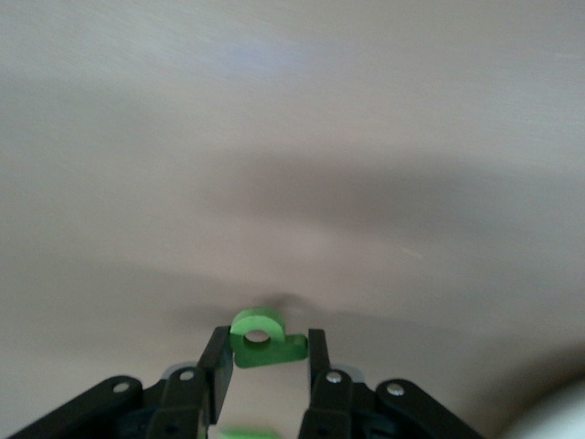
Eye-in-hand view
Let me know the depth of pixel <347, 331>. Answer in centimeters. 18.6 cm
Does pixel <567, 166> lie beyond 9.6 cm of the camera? yes
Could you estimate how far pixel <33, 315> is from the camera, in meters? 0.187 m
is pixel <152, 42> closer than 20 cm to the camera yes
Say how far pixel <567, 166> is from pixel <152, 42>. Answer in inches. 7.5 in
